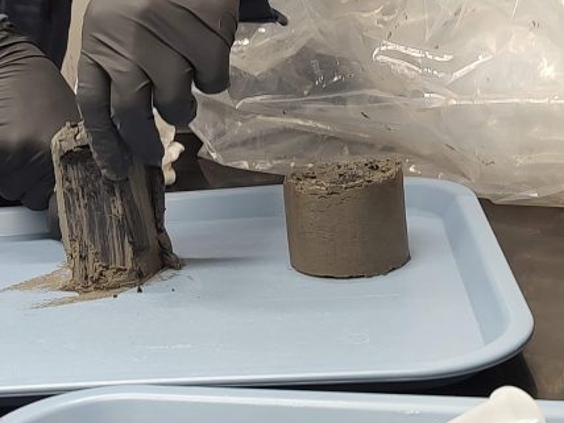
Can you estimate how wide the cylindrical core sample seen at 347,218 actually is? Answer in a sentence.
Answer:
Edge to edge, the cylindrical core sample seen at 347,218 spans 0.071 m.
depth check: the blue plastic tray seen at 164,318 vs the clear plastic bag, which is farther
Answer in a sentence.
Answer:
Between the clear plastic bag and the blue plastic tray seen at 164,318, the one that lies farther from the camera is the clear plastic bag.
